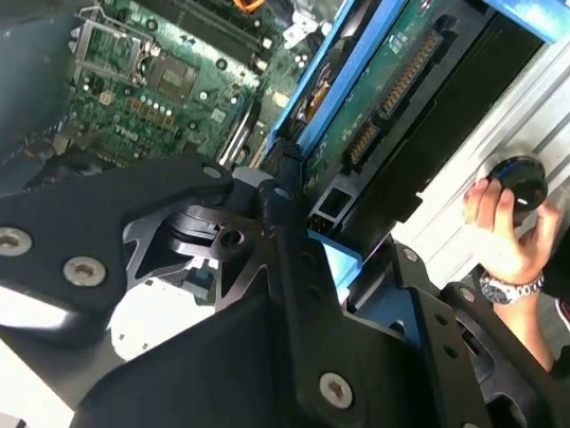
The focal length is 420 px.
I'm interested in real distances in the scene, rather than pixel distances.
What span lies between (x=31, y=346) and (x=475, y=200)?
482 mm

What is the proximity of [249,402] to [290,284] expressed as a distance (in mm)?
23

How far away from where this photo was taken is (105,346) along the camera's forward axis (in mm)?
68

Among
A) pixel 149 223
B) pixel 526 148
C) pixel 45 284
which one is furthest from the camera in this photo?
pixel 526 148

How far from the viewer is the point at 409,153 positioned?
110 mm

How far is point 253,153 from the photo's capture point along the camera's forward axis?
0.468m

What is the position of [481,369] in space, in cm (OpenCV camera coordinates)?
(4.8, 3.8, 10.2)

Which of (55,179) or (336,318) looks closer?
(336,318)

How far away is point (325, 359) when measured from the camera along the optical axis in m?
0.068

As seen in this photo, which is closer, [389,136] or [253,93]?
[389,136]

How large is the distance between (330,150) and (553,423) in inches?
3.34

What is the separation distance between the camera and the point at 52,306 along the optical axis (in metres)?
0.061

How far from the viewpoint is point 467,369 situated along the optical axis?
0.082 metres

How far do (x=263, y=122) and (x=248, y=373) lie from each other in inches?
15.93

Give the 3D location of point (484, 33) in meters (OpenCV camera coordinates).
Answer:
(0.046, -0.041, 0.094)

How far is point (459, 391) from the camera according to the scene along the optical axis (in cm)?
7.5

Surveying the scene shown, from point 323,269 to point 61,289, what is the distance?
0.049 m

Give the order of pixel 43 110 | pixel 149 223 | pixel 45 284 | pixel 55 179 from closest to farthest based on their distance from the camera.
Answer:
1. pixel 45 284
2. pixel 149 223
3. pixel 55 179
4. pixel 43 110

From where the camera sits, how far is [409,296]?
0.333 ft

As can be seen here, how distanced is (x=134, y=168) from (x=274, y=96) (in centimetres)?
36.1

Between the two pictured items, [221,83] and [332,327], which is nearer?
[332,327]

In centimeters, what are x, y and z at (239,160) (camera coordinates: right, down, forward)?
(-5.0, -5.9, 46.8)

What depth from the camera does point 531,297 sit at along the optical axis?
1.829 ft
